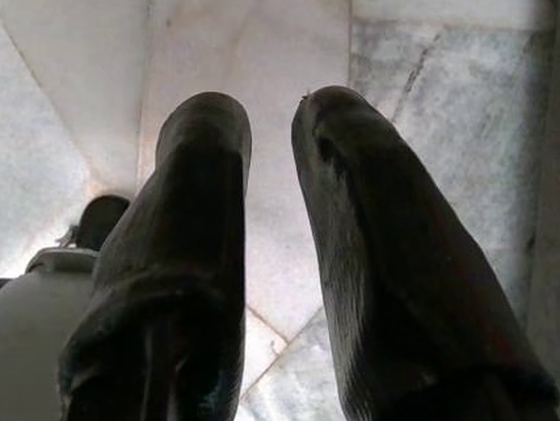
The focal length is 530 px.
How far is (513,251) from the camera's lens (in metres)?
0.70

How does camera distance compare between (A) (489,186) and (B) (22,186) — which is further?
(A) (489,186)

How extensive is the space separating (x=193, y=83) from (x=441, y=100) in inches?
12.16

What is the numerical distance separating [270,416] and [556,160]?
1.515ft

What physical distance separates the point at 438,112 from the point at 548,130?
0.13 meters

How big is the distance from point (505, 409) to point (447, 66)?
652mm

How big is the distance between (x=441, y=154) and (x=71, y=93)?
1.494 feet

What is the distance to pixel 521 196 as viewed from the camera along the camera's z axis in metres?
0.69

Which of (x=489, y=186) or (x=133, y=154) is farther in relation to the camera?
(x=489, y=186)

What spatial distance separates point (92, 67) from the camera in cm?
59.7

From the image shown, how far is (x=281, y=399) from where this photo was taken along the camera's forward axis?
69.6 centimetres

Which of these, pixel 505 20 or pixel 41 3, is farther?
pixel 505 20

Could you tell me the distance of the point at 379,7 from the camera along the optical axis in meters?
0.64

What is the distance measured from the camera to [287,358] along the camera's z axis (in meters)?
0.69

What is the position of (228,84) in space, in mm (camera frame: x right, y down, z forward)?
(-61, -151, 620)

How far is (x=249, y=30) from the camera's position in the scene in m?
0.62

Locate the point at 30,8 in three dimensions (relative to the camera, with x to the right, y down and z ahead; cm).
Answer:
(-28.6, -23.1, 58.1)

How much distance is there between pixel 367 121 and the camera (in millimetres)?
81

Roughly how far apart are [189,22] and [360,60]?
0.691ft

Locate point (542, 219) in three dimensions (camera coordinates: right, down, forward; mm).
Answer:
(304, 9, 627)

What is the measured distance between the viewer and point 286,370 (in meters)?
0.69
